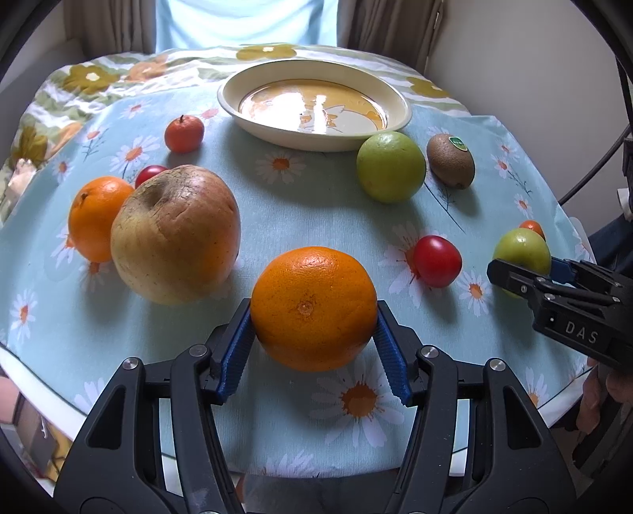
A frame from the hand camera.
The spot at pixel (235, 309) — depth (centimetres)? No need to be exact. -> 13 cm
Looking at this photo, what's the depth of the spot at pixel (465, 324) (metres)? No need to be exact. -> 0.14 m
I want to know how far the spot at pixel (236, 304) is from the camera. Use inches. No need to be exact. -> 5 in
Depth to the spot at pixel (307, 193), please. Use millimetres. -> 181 mm
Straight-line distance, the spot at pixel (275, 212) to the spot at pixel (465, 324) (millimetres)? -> 154 mm
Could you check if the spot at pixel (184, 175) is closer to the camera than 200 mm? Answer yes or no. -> Yes
